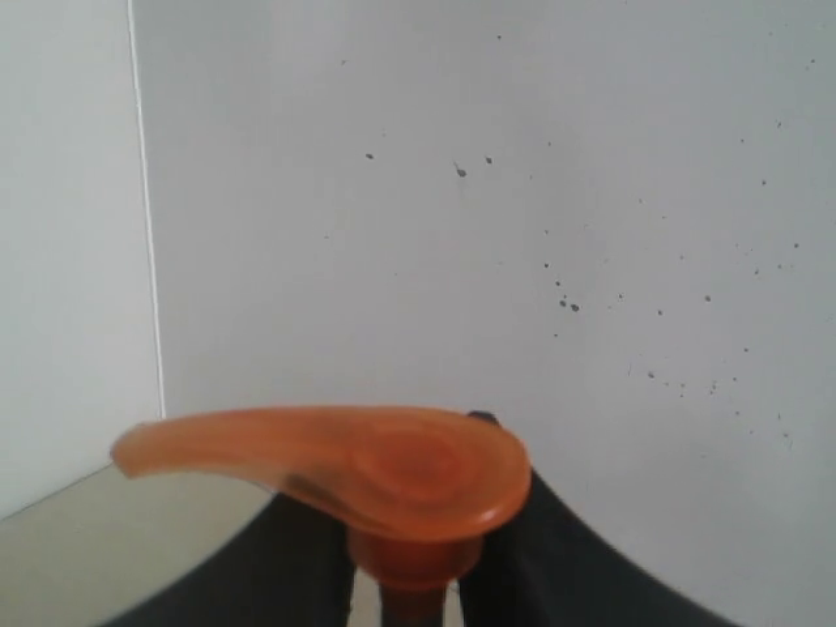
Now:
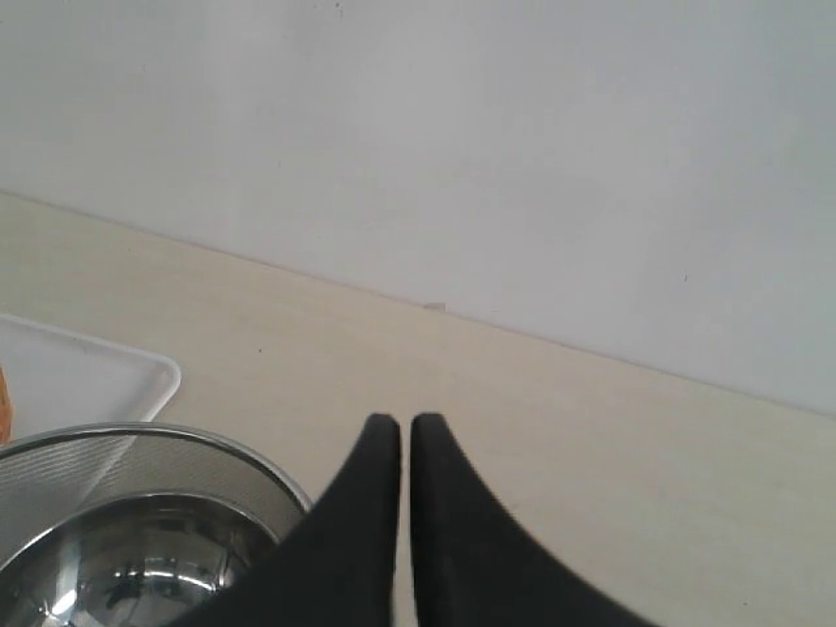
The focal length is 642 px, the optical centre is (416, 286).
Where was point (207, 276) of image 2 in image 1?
out of view
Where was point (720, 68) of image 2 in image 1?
out of view
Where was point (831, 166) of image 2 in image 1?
out of view
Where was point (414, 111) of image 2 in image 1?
out of view
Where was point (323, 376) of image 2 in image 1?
out of view
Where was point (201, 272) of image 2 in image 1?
out of view
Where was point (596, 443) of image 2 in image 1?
out of view
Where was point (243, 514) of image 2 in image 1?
out of view
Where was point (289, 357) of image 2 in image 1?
out of view
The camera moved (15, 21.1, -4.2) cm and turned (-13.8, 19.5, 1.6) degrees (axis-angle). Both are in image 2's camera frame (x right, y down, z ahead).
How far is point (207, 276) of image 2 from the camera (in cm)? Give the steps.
Same point in image 1: out of view, so can't triangulate
Depth ≈ 65.6 cm
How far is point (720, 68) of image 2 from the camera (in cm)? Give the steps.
Same point in image 1: out of view, so can't triangulate
Depth ≈ 46.8 cm
